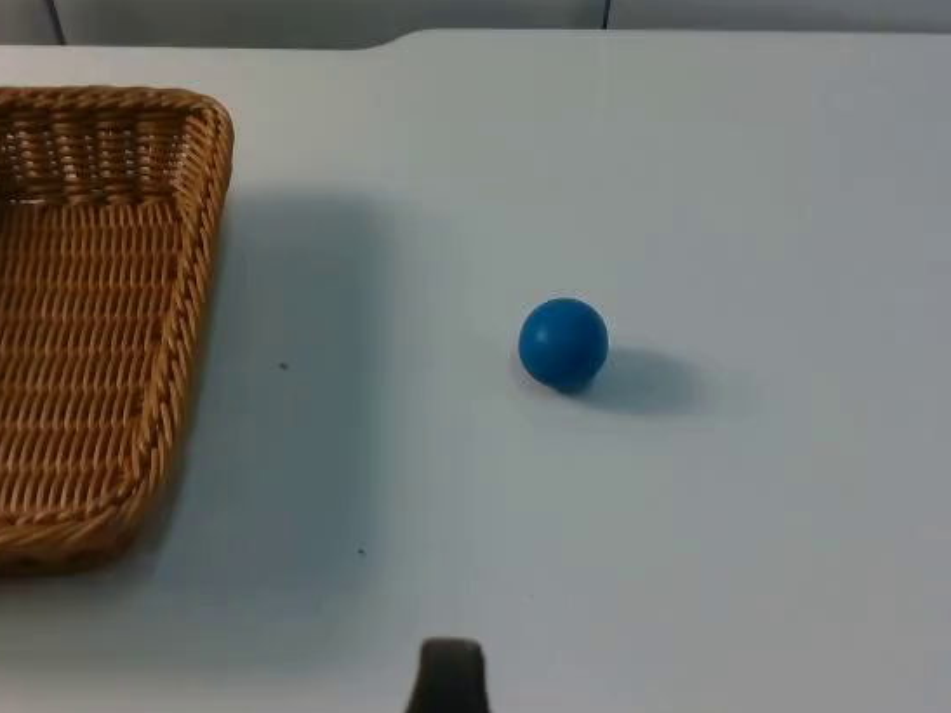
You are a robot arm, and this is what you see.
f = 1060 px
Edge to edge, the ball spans four centimetres.
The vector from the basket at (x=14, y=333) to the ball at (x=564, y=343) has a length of twenty-eight centimetres.
